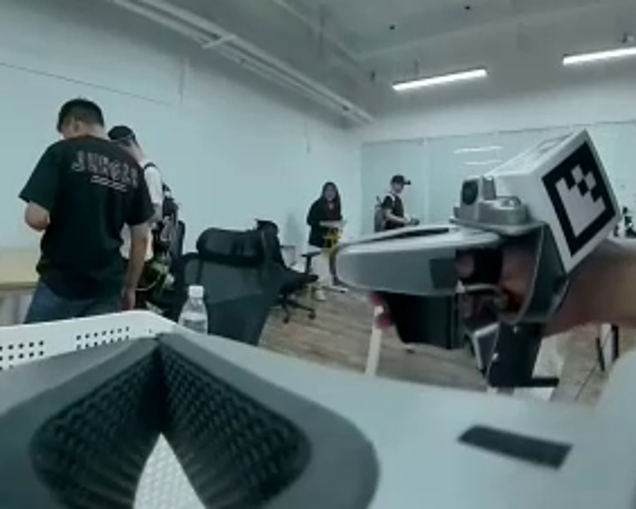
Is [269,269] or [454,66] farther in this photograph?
[454,66]

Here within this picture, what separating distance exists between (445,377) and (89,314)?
2684 mm

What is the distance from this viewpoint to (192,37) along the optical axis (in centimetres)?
260.7

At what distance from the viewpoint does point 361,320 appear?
4.235 metres

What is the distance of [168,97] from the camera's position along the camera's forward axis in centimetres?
285.7

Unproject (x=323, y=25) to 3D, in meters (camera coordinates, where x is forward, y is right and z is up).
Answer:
(4.426, 0.328, 3.194)

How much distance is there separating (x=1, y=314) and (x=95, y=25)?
8.555 feet

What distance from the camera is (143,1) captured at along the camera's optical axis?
1912 millimetres

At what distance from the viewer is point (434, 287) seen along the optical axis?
0.237m

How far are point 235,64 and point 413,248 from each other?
422.8cm

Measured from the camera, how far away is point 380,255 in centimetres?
23.5

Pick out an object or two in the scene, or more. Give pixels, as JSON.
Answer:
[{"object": "basket", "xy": [30, 352]}]

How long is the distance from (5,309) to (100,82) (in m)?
2.080

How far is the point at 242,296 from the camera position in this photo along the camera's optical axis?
61.22 inches

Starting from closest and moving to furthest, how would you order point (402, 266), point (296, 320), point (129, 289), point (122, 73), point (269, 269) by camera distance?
1. point (402, 266)
2. point (129, 289)
3. point (269, 269)
4. point (122, 73)
5. point (296, 320)

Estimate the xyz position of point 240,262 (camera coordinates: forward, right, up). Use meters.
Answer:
(1.658, -0.362, -0.045)

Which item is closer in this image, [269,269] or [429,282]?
[429,282]

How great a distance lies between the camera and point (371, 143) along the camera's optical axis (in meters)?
6.310
